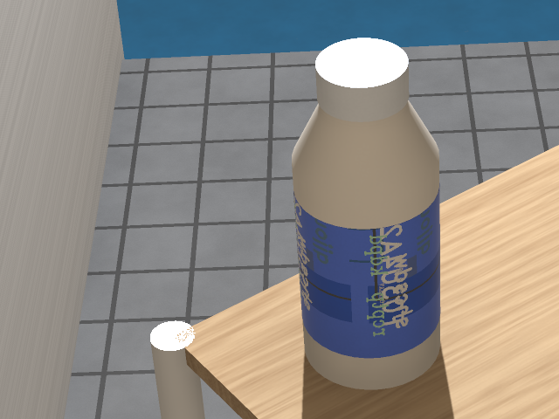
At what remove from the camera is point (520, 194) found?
694 mm

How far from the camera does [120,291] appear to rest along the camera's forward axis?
114.7cm

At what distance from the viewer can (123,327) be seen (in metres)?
1.117

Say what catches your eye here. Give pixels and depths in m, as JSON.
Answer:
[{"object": "bottle", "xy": [368, 222], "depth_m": 0.563}]

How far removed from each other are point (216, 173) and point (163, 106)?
101mm

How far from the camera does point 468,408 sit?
1.960 ft

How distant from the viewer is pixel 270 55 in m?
1.372

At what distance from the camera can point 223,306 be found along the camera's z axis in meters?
1.128

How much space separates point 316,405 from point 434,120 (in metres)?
0.702

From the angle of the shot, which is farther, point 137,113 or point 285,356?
point 137,113

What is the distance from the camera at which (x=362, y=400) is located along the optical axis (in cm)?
60.4

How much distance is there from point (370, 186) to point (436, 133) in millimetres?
722

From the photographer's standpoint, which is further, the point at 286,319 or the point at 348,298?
the point at 286,319

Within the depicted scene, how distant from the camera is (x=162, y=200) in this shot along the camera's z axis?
122.6cm

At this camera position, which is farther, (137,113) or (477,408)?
(137,113)

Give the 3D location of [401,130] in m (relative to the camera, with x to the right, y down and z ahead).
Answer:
(0.039, -0.026, 0.557)

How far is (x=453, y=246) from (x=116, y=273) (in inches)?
20.66

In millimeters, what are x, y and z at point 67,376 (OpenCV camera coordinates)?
(-132, 104, 1072)
